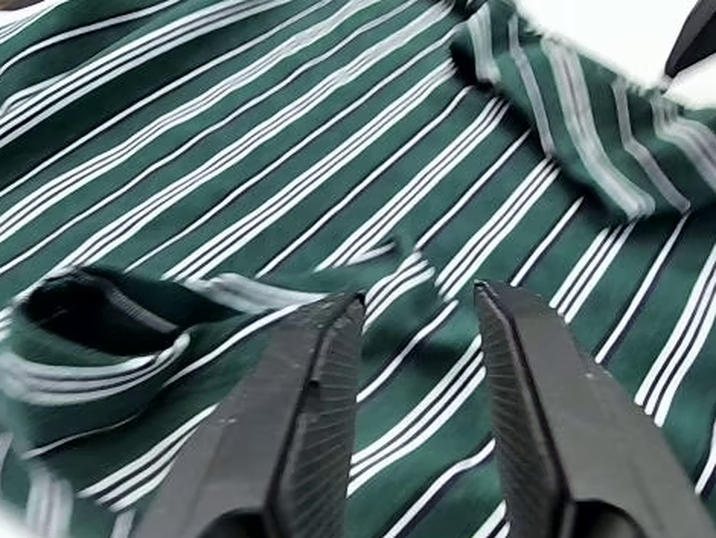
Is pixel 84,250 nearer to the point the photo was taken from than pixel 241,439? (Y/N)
N
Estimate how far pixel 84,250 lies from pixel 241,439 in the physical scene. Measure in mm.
180 millimeters
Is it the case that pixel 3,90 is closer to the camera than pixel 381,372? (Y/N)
N
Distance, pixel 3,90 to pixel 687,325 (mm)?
336 millimeters
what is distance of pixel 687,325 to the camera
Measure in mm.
172 millimeters
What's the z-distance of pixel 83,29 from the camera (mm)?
266 millimeters
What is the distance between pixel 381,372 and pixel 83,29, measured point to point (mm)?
253 millimeters
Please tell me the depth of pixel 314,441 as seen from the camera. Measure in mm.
62 millimeters
